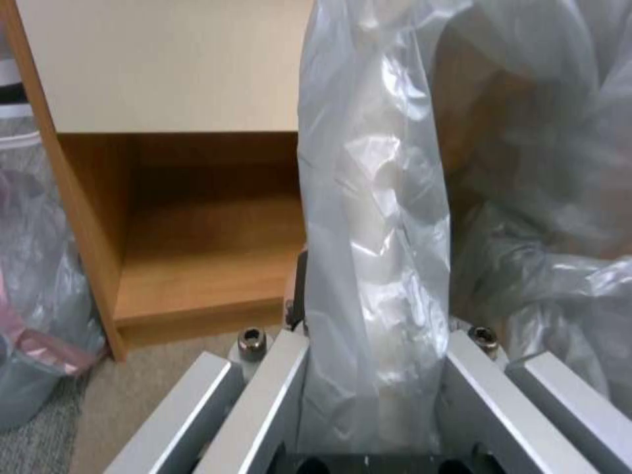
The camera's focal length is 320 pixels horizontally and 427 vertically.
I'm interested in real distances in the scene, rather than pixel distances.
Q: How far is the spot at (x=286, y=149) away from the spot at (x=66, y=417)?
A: 50.7 centimetres
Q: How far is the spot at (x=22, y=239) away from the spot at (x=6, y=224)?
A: 2.1 centimetres
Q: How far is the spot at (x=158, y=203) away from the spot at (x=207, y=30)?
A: 35.6 centimetres
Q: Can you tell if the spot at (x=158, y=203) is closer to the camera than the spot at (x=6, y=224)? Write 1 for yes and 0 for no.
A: 0
